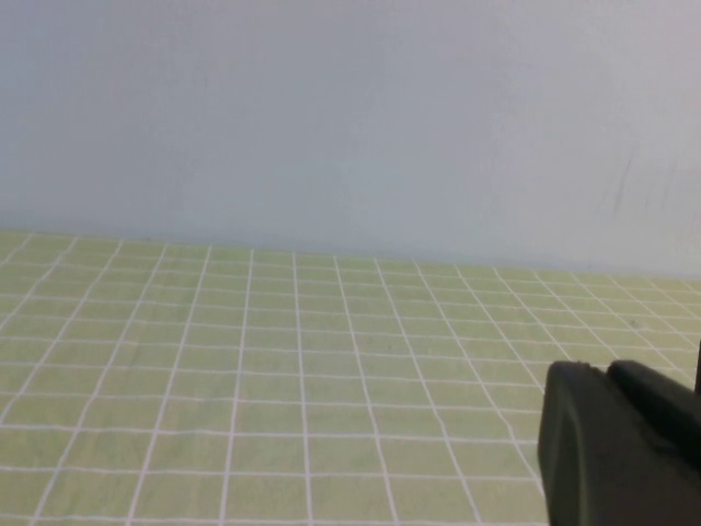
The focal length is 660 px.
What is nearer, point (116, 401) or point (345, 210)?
point (116, 401)

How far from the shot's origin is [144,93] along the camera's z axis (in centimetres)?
72.4

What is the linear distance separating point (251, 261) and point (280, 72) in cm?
21.6

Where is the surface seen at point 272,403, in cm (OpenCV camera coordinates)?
(-5.5, 9.8, 49.3)

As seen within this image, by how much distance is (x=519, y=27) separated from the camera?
0.72 m

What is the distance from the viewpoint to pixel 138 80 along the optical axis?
719 millimetres

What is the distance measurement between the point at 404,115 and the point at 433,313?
235 millimetres

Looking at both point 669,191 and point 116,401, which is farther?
point 669,191

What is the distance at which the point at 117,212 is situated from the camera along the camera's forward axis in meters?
0.78

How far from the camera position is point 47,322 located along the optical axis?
58.0 cm

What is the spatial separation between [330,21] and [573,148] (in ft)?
1.05

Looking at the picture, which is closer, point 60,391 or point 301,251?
point 60,391

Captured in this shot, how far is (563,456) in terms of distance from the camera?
0.08 m

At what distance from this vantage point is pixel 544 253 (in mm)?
845

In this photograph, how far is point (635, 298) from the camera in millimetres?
785

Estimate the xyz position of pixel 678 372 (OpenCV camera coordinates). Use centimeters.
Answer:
(30.1, 9.1, 60.6)

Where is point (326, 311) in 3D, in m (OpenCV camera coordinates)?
(-0.020, 0.040, 0.666)

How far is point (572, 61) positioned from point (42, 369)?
24.43 inches

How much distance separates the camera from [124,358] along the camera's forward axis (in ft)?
1.76

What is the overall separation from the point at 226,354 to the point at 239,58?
0.34 metres

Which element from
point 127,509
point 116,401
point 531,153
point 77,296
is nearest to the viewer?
point 127,509

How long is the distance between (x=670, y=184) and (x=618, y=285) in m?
0.14

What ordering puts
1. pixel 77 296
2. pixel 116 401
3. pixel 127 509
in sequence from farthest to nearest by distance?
pixel 77 296, pixel 116 401, pixel 127 509
